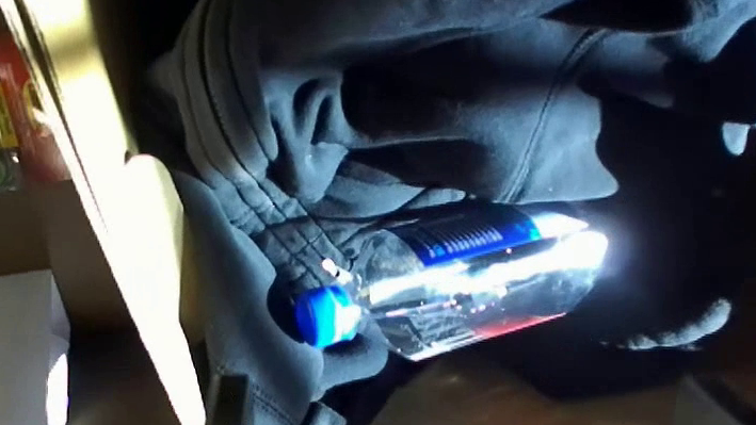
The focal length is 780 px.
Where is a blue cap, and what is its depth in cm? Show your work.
Location: (324, 308)
Endpoints: (296, 323), (359, 307)
Apparent size = √((359 − 296)² + (323 − 307)²) = 65 px
True size ≈ 3.4 cm
Depth = focal length × true size ÷ apparent size = 780 × 3.4 ÷ 65 = 40.8 cm
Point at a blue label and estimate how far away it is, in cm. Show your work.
Location: (481, 228)
Endpoints: (408, 246), (526, 216)
Apparent size = √((526 − 408)² + (246 − 216)²) = 122 px
True size ≈ 6.7 cm
Depth = focal length × true size ÷ apparent size = 780 × 6.7 ÷ 122 = 42.8 cm
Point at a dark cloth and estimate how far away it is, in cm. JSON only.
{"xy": [396, 77], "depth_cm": 37.1}
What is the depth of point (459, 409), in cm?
48.7
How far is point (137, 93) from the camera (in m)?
0.381
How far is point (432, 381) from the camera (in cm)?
51.4
